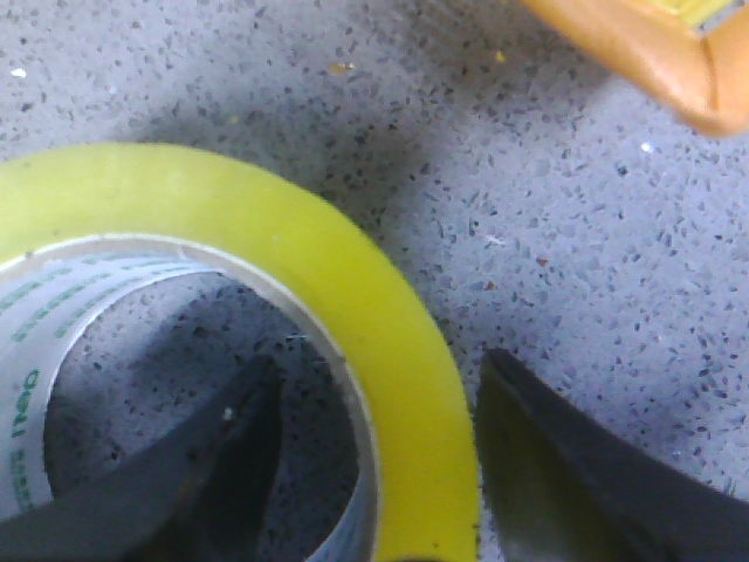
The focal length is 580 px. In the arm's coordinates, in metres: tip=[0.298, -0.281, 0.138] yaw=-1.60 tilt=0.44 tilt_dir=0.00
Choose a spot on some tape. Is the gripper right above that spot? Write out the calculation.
Tape: pixel (306, 246)
Going straight down, the gripper lands at: (373, 421)
Error right in the image ≈ -0.012 m
Error up in the image ≈ 0.032 m
Image right, in the arm's axes = (cos(yaw), sin(yaw)) = (cos(-1.60), sin(-1.60)) = (-0.029, -1.000)
Image up, in the arm's axes = (-sin(yaw), cos(yaw)) = (1.000, -0.029)
Move = error right × image right + error up × image up = -0.012 × (-0.029, -1.000) + 0.032 × (1.000, -0.029) = (0.032, 0.011) m
New position = tip + move = (0.298, -0.281) + (0.032, 0.011) = (0.330, -0.270) m
Distance to move = √(0.032² + 0.011²) = 0.034 m
Lined up (within 0.02 m)? 0.034 ≥ 0.02, so no
